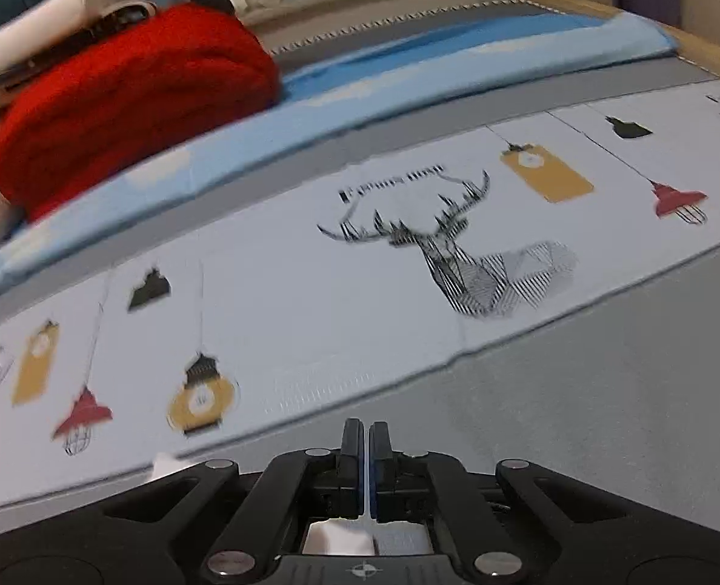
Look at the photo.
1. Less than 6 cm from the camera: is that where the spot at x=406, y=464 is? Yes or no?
no
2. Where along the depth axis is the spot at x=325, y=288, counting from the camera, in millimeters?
about 390 mm
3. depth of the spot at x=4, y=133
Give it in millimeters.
about 608 mm
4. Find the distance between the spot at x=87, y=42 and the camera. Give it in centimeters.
about 65.0 cm
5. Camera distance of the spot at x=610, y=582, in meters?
about 0.046 m
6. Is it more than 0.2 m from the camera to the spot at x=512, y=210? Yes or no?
yes
